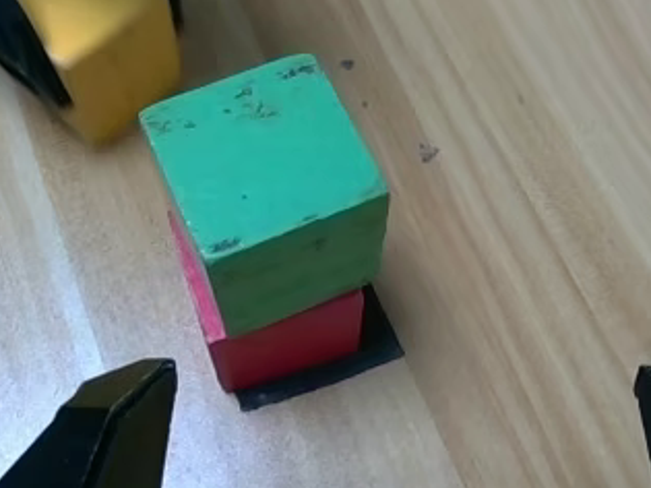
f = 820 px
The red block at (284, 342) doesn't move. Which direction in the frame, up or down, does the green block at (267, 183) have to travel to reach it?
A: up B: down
B
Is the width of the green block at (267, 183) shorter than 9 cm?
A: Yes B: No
A
